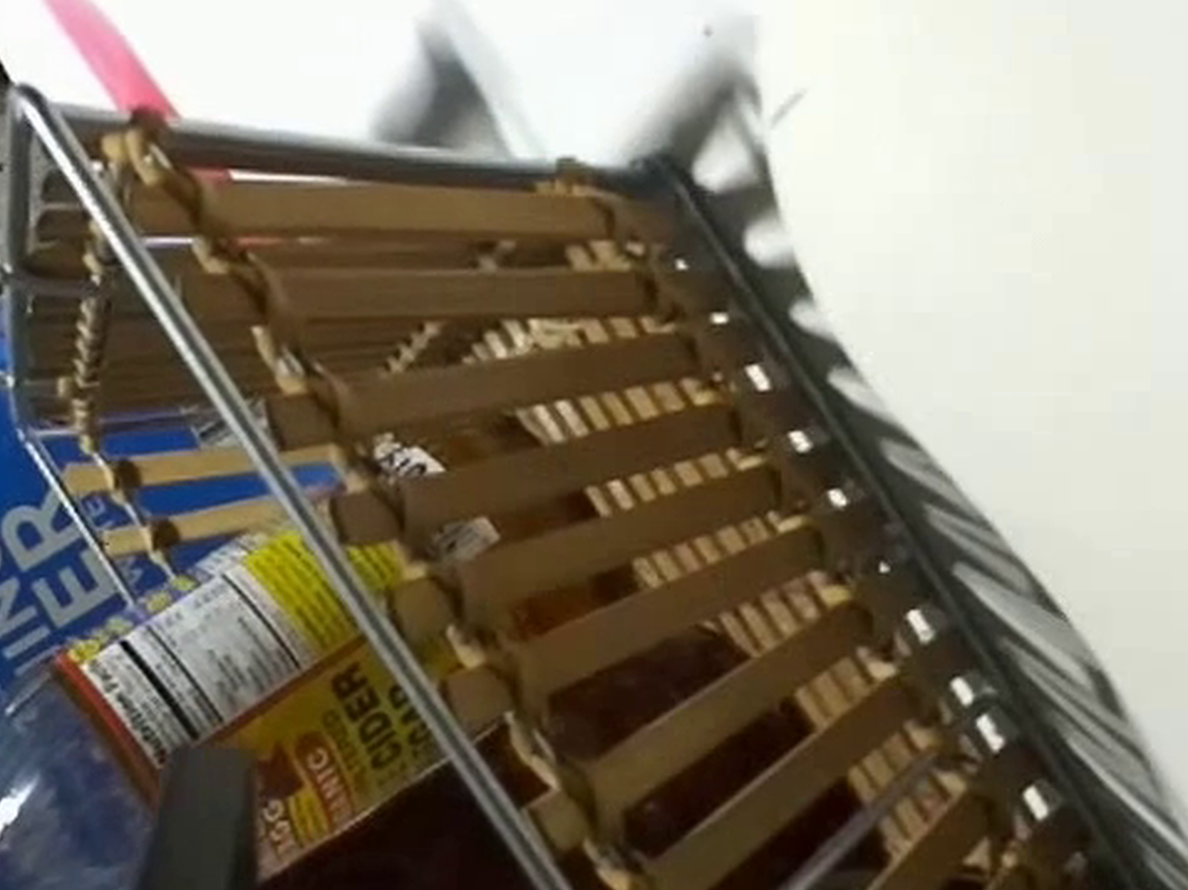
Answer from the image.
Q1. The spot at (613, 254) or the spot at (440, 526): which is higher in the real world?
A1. the spot at (440, 526)

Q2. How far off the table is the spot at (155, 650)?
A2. 11.9 centimetres

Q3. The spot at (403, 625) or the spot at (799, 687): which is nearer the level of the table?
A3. the spot at (799, 687)

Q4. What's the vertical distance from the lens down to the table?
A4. 15.3 centimetres

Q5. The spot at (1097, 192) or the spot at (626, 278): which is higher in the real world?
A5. the spot at (626, 278)

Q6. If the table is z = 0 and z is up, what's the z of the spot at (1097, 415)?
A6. 0.0 centimetres

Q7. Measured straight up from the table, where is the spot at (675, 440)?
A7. 3.3 centimetres

